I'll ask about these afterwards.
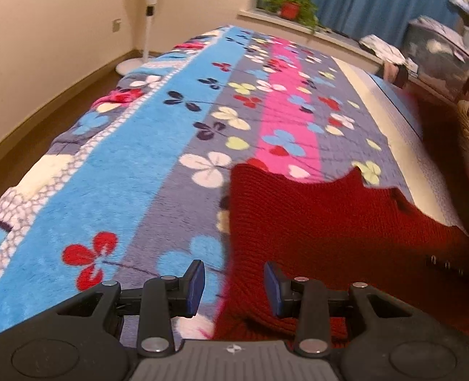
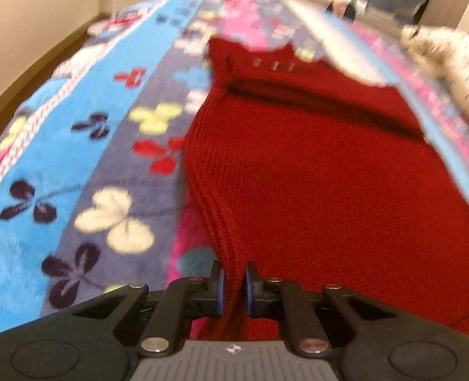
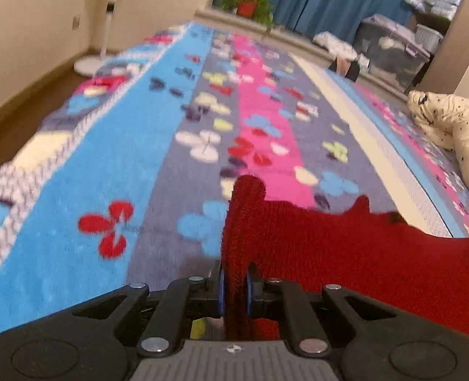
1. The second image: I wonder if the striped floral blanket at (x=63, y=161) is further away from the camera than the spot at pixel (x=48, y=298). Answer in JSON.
{"result": true}
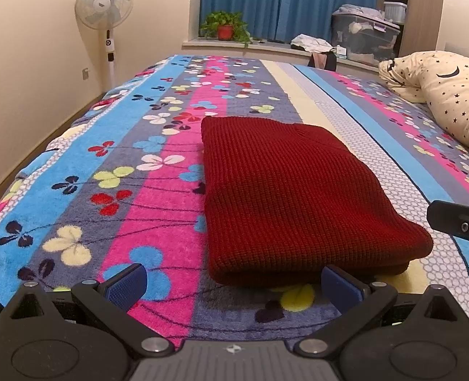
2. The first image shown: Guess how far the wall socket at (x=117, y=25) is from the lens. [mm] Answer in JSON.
{"result_mm": 1446}
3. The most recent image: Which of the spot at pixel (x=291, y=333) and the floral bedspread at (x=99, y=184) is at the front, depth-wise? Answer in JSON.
{"result": "spot at pixel (x=291, y=333)"}
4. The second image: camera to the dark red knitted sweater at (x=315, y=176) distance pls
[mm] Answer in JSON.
{"result_mm": 298}
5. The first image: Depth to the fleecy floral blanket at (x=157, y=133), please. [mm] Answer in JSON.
{"result_mm": 388}
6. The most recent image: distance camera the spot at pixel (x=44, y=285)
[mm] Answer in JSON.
{"result_mm": 239}
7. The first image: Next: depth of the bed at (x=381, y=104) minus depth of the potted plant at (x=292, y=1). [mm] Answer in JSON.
{"result_mm": -738}
